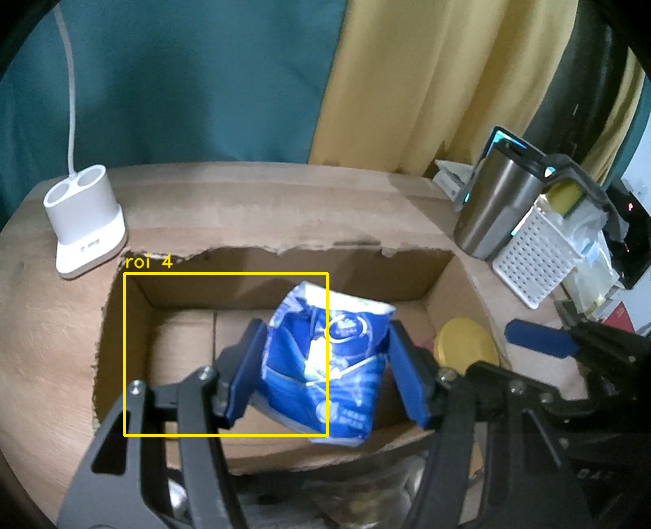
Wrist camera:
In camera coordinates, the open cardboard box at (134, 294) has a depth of 13.7 centimetres.
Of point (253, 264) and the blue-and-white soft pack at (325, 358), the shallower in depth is the blue-and-white soft pack at (325, 358).
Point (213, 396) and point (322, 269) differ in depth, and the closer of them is point (213, 396).
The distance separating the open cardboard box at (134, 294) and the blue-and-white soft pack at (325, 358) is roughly 13.9 centimetres.
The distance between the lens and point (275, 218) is 28.7 centimetres.
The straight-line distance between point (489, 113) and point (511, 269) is 31.6 centimetres.
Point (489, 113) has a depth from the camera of 34.1 centimetres.
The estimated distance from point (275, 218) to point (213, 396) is 24.1 centimetres.
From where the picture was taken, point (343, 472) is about 12.5 centimetres away.
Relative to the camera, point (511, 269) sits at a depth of 27.3 centimetres.
